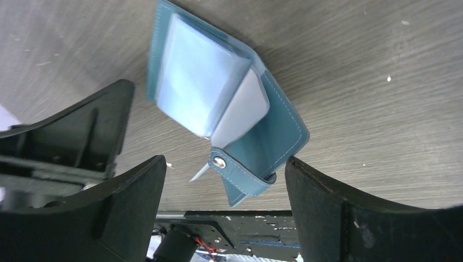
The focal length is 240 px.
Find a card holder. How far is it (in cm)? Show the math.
Location: (213, 87)
Endpoints: (156, 13), (272, 182)
Apparent size = √((272 - 156)² + (182 - 13)²) = 205 px
Actual size ≈ 15.2 cm
Depth = focal length × actual size / apparent size = 240 × 15.2 / 205 = 17.8 cm
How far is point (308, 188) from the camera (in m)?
0.11
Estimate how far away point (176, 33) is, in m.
0.17
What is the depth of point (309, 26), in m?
0.15
